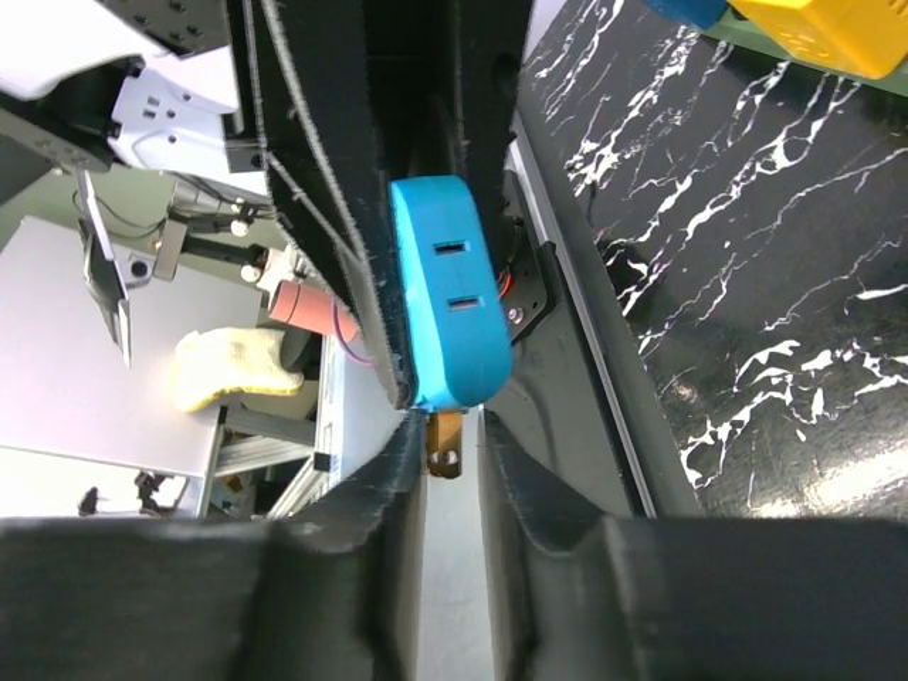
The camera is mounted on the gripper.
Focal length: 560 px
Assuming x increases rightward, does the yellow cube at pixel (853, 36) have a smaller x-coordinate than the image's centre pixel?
no
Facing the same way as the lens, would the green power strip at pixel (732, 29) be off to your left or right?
right
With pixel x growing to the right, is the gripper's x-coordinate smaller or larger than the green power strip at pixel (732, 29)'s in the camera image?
smaller
